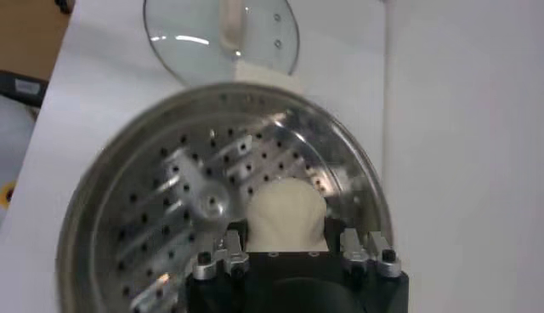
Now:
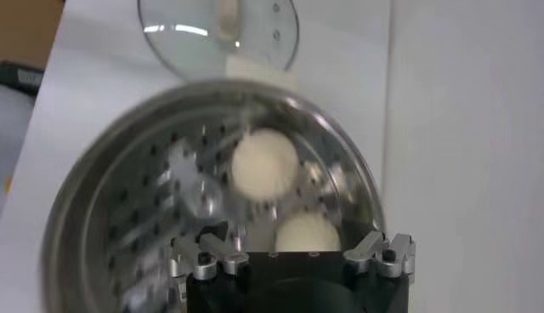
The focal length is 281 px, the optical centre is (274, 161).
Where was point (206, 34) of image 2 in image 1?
[207, 44]
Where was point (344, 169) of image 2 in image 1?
[349, 170]
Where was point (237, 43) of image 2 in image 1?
[238, 53]
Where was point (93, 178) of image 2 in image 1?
[106, 178]
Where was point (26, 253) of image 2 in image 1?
[29, 259]
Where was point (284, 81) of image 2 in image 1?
[291, 85]
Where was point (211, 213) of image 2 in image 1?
[219, 215]
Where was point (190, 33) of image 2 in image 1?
[193, 42]
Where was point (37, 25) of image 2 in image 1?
[38, 37]
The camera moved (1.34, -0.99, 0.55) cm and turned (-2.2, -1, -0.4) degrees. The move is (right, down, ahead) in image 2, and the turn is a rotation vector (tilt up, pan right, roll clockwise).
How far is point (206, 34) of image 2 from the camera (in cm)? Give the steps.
In image 1: (207, 44)
Lens distortion: small
With the camera's turn undone = (207, 44) rotated by (2.2, 1, 0.4) degrees = (212, 31)
Disparity in x = 212 − 206 = 6 px, too small to triangulate
Depth ≈ 48.9 cm
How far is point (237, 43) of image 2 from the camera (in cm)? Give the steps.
In image 1: (238, 53)
Lens distortion: small
With the camera's turn undone = (238, 53) rotated by (2.2, 1, 0.4) degrees = (243, 40)
Disparity in x = 243 − 237 = 6 px, too small to triangulate
Depth ≈ 50.5 cm
